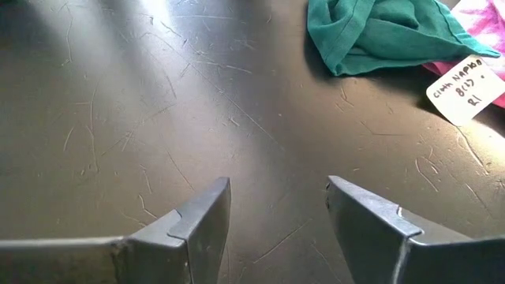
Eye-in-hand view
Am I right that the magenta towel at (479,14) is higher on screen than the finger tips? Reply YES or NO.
YES
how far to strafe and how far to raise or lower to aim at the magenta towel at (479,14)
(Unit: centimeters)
right: 18.2 centimetres / up: 8.2 centimetres
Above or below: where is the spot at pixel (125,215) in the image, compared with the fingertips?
below
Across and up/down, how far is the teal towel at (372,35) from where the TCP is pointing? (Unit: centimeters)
right: 7.5 centimetres / up: 6.4 centimetres
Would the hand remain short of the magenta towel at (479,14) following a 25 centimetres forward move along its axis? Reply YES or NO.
NO
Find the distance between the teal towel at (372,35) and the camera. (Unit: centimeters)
18.9 centimetres
